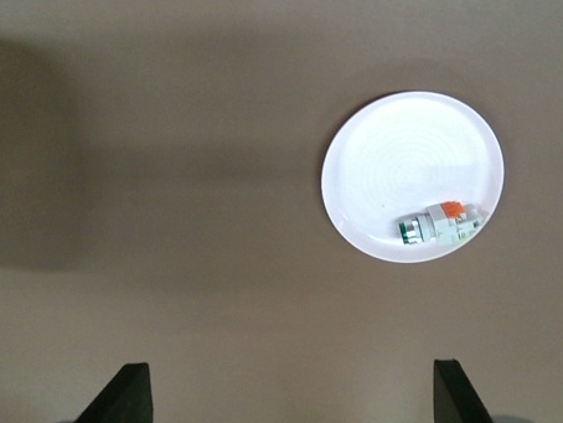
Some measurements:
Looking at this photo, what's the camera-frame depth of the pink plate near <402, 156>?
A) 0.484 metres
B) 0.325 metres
A) 0.484 metres
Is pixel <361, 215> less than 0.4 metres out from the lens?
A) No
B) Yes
A) No
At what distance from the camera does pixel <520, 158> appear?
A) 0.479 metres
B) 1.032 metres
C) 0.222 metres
A) 0.479 metres
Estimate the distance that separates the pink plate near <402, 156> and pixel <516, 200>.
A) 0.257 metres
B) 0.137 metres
B) 0.137 metres
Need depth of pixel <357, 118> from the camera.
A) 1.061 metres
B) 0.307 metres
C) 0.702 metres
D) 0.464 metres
D) 0.464 metres
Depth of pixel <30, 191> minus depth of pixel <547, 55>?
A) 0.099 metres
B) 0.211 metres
A) 0.099 metres
